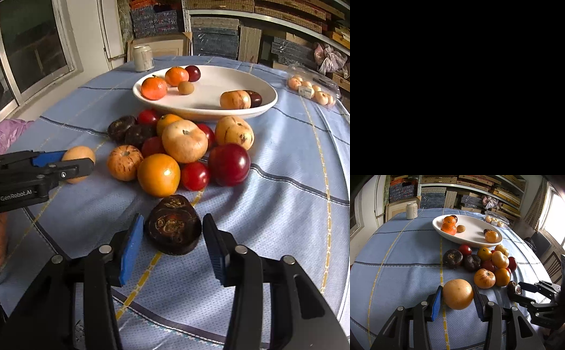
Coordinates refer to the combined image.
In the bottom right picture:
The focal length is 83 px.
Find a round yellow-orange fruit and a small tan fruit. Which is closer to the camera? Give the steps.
Round yellow-orange fruit: at (458, 294), depth ≈ 10.1 cm
Small tan fruit: at (461, 228), depth ≈ 25.4 cm
Comparison: 10.1 < 25.4
Answer: round yellow-orange fruit
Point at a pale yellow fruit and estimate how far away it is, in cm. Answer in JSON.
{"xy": [491, 236], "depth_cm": 23.2}
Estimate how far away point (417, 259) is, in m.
0.174
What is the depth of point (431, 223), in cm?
30.7
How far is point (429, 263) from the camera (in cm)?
17.3
